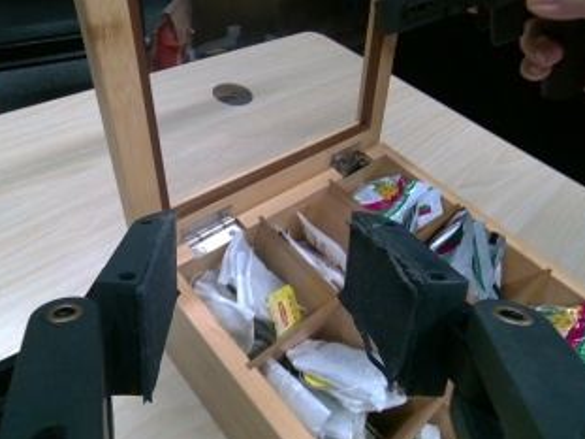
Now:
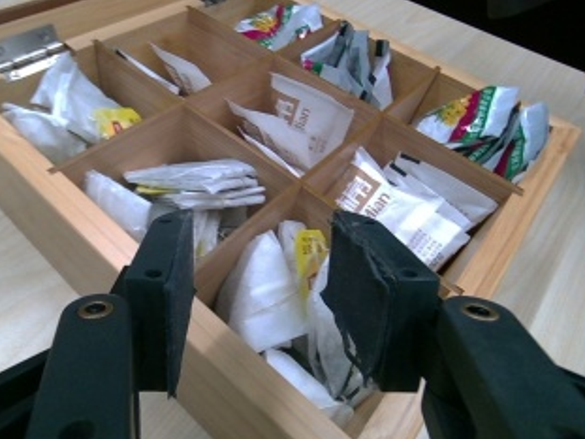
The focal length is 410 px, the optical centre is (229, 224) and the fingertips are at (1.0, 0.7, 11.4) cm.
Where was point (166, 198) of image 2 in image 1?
[333, 395]
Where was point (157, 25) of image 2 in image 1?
[306, 200]
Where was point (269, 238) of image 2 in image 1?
out of view
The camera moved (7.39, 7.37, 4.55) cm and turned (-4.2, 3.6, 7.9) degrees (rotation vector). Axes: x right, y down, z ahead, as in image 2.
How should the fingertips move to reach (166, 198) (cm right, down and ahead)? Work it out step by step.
Same point in image 1: (333, 395)
Lens distortion: small
Without the rotation = (333, 395) rotated by (4.2, -3.6, -7.9) degrees = (323, 345)
Shift in x = 323 - 166 = 157 px
Pixels from centre = 323 - 229 = 94 px
Depth = (focal length * move right - pixels from centre * move ahead) / shift = (410 * 7.39 - 94 * 4.55) / 157 = (3029.9 - 427.7) / 157 = 2602.2 / 157 = 16.6 cm
Right of the camera = (x - centre x) * depth / focal length = (166 - 229) * 16.6 / 410 = -2.6 cm
Down from the camera = (y - centre y) * depth / focal length = (198 - 224) * 16.6 / 410 = -1.1 cm
From the fingertips = (right, down, depth) - fingertips = (-2.6, -1.1, 16.6) - (1.0, 0.7, 11.4) = (-3.6, -1.8, 5.2) cm
Between the fingers? no
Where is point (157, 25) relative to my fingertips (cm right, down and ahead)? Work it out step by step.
Same point in image 1: (306, 200)
Lens distortion: small
Without the rotation = (306, 200) rotated by (4.2, -3.6, -7.9) degrees = (274, 162)
Shift in y = 162 - 25 = 137 px
Pixels from centre = 162 - 224 = -62 px
Depth = (focal length * move down - pixels from centre * move ahead) / shift = (410 * 7.37 - (-62) * 4.55) / 137 = (3021.7 - (-282.1)) / 137 = 3303.8 / 137 = 24.1 cm
Right of the camera = (x - centre x) * depth / focal length = (157 - 229) * 24.1 / 410 = -4.2 cm
Down from the camera = (y - centre y) * depth / focal length = (25 - 224) * 24.1 / 410 = -11.7 cm
From the fingertips = (right, down, depth) - fingertips = (-4.2, -11.7, 24.1) - (1.0, 0.7, 11.4) = (-5.2, -12.4, 12.7) cm
Between the fingers? no
